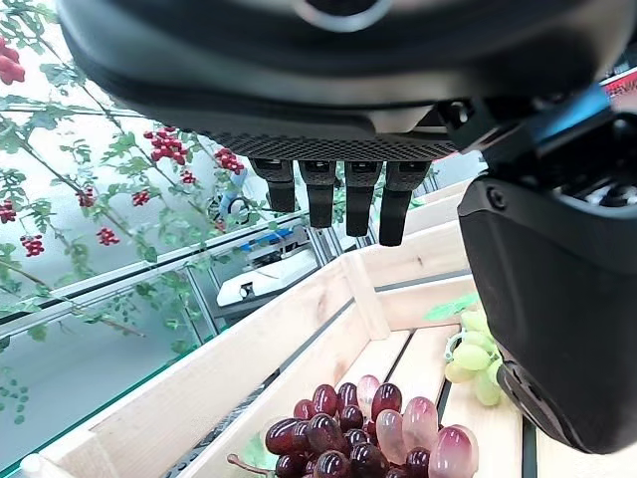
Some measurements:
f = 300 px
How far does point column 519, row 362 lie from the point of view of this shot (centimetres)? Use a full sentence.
The camera sees point column 519, row 362 at a depth of 8.1 cm.
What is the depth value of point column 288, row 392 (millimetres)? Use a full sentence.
Relative to the camera, point column 288, row 392 sits at a depth of 290 mm.
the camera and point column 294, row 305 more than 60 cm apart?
Nope.
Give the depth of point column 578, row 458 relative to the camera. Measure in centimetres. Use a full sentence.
The range from the camera to point column 578, row 458 is 18.1 cm.
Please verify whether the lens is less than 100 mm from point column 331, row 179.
Nope.
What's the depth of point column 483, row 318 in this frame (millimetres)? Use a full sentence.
The distance from the camera to point column 483, row 318 is 309 mm.
